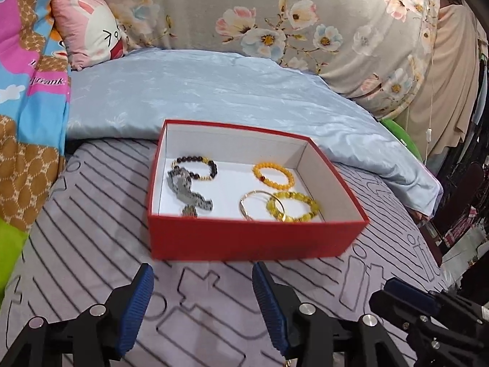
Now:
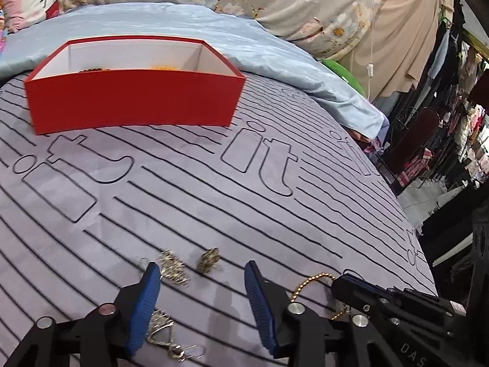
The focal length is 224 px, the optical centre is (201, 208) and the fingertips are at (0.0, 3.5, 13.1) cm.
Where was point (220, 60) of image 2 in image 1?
[328, 168]
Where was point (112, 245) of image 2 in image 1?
out of view
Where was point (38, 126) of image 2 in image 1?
[156, 252]
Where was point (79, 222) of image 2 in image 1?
out of view
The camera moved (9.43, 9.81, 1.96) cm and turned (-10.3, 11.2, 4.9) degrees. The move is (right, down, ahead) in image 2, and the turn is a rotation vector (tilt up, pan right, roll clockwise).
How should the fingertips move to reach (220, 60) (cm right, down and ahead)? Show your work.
Match in image 1: (328, 168)
Lens distortion: too large to triangulate
Depth ≈ 25.2 cm
Right of the camera ≈ 2.5 cm
Down from the camera ≈ -19.8 cm
Offset = (right, down, depth) − fingertips = (2.5, -19.8, 25.2) − (0.0, 3.5, 13.1) = (2.5, -23.3, 12.1) cm
If I closed now, would that point be between the fingertips? no
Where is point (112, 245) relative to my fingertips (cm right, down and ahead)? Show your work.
Match in image 1: out of view, so can't triangulate
Depth ≈ 14.3 cm
Right of the camera ≈ -6.1 cm
Down from the camera ≈ 2.6 cm
Offset = (right, down, depth) − fingertips = (-6.1, 2.6, 14.3) − (0.0, 3.5, 13.1) = (-6.1, -0.9, 1.2) cm
If I closed now, would that point be between the fingertips? no
